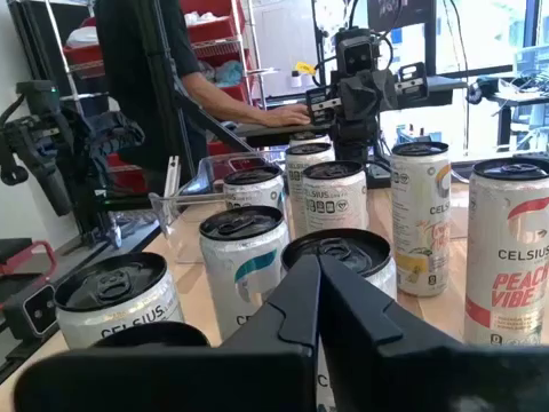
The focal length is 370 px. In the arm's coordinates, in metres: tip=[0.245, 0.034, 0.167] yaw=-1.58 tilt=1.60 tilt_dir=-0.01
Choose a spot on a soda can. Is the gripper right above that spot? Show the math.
Soda can: at (245, 234)
Going straight down, the gripper lands: below the image
Error right in the image ≈ -0.040 m
Error up in the image ≈ 0.111 m
Image right, in the arm's axes = (cos(yaw), sin(yaw)) = (cos(-1.58), sin(-1.58)) = (-0.009, -1.000)
Image up, in the arm's axes = (-sin(yaw), cos(yaw)) = (1.000, -0.009)
Move = error right × image right + error up × image up = -0.040 × (-0.009, -1.000) + 0.111 × (1.000, -0.009) = (0.111, 0.039) m
Target = tip + move = (0.245, 0.034) + (0.111, 0.039) = (0.356, 0.073) m
Length of the move = √(0.111² + 0.039²) = 0.118 m
Lined up (within 0.02 m)? 0.118 ≥ 0.02, so no
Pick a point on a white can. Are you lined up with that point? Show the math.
White can: at (117, 295)
Going straight down, the gripper lands: below the image
Error right in the image ≈ -0.097 m
Error up in the image ≈ 0.055 m
Image right, in the arm's axes = (cos(yaw), sin(yaw)) = (cos(-1.58), sin(-1.58)) = (-0.009, -1.000)
Image up, in the arm's axes = (-sin(yaw), cos(yaw)) = (1.000, -0.009)
Move = error right × image right + error up × image up = -0.097 × (-0.009, -1.000) + 0.055 × (1.000, -0.009) = (0.056, 0.097) m
Target = tip + move = (0.245, 0.034) + (0.056, 0.097) = (0.301, 0.131) m
Length of the move = √(0.056² + 0.097²) = 0.112 m
Lined up (within 0.02 m)? 0.112 ≥ 0.02, so no
